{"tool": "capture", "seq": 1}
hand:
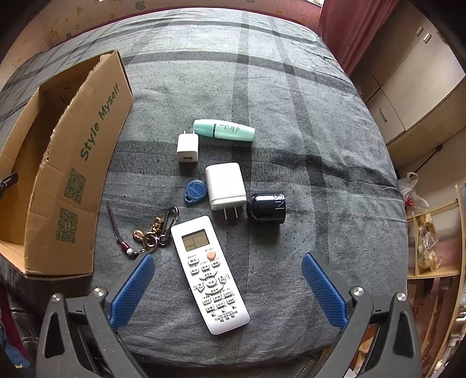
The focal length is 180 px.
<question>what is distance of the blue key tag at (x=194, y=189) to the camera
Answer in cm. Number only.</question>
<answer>22.0</answer>
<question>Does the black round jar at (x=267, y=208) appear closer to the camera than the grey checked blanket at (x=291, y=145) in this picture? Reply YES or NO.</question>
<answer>YES</answer>
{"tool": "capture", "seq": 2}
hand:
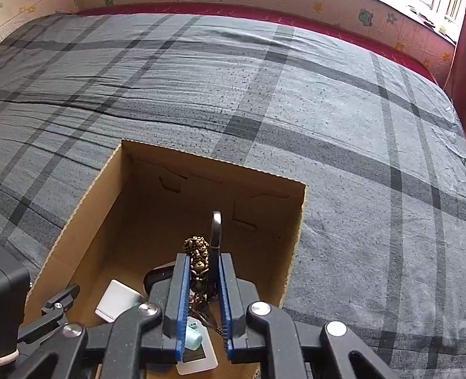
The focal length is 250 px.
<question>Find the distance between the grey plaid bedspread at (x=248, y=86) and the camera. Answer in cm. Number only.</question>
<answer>52.1</answer>
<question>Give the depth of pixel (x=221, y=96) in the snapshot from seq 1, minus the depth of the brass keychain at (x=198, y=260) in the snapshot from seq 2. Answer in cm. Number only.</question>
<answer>16.8</answer>
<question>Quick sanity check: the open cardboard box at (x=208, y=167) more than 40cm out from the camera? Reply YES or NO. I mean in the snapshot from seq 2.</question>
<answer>NO</answer>
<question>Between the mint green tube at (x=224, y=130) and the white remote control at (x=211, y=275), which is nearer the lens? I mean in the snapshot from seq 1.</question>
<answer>white remote control</answer>
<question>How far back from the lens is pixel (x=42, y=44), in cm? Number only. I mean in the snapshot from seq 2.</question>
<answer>67.5</answer>
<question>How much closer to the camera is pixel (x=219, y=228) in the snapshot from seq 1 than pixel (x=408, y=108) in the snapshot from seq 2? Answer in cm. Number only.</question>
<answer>33.1</answer>
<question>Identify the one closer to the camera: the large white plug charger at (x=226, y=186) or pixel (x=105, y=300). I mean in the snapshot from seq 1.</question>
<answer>pixel (x=105, y=300)</answer>
